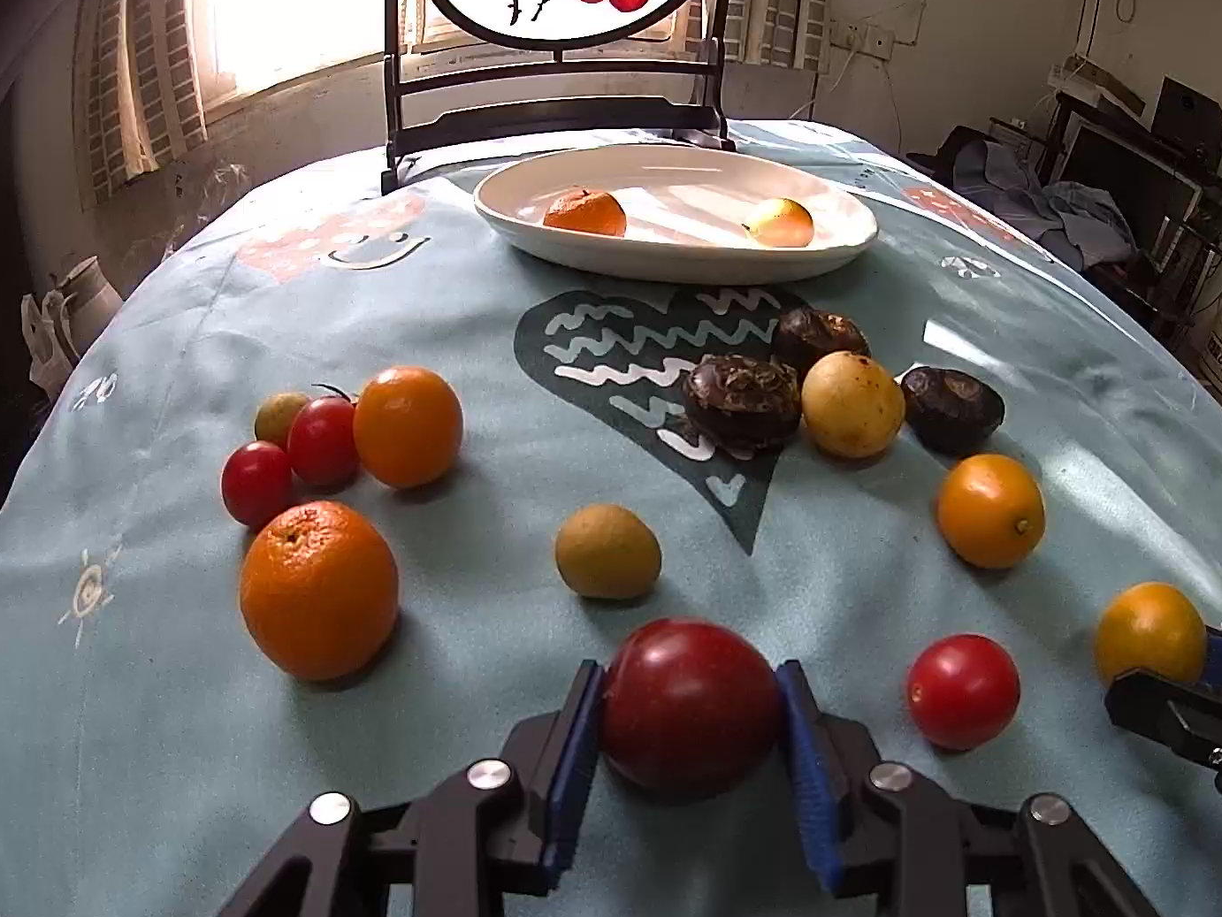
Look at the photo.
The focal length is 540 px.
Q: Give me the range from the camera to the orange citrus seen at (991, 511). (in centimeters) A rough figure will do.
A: That's 15 cm.
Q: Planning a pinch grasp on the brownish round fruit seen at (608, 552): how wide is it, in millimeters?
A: Somewhere near 28 mm.
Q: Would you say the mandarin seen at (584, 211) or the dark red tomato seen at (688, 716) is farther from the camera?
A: My answer is the mandarin.
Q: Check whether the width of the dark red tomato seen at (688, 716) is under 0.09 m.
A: Yes.
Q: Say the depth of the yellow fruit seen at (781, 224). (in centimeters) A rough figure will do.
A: The yellow fruit seen at (781, 224) sits about 27 cm away.
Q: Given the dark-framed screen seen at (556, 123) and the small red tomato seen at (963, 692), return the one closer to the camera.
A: The small red tomato.
